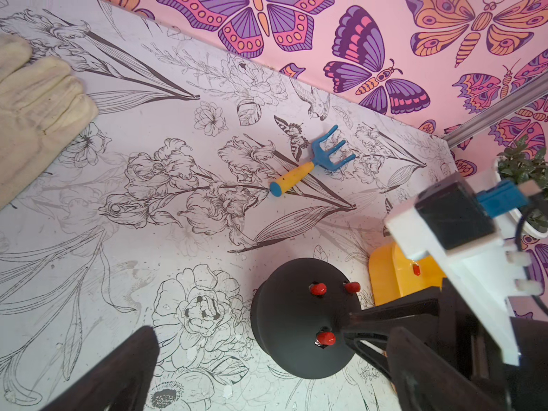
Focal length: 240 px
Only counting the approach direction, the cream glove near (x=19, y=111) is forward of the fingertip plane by 9 in.
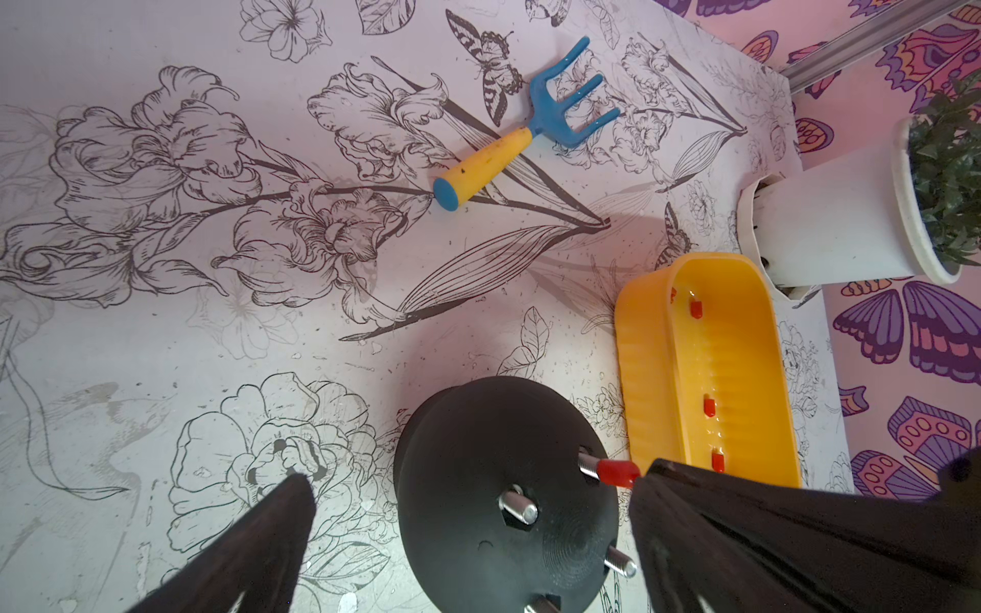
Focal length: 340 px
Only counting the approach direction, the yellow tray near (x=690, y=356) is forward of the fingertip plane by 10 in.
